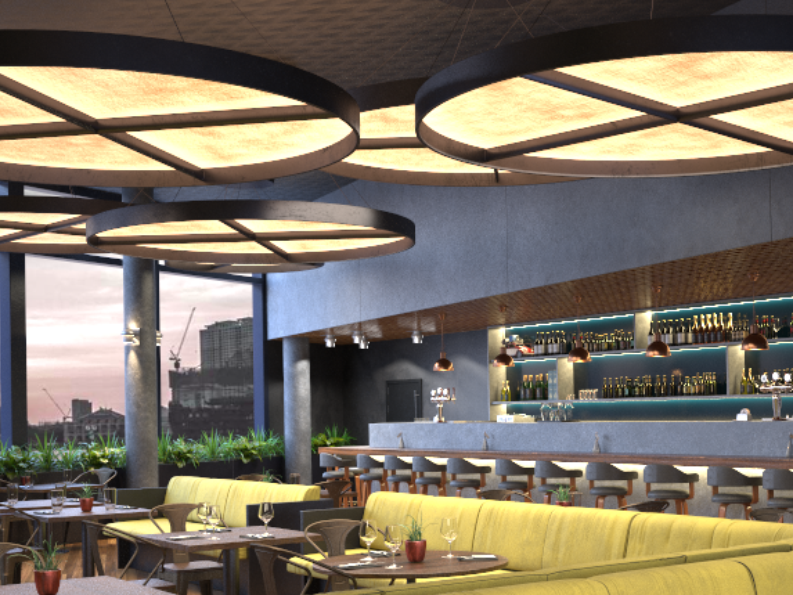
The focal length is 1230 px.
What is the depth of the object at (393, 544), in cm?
609.5
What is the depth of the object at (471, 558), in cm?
635.6
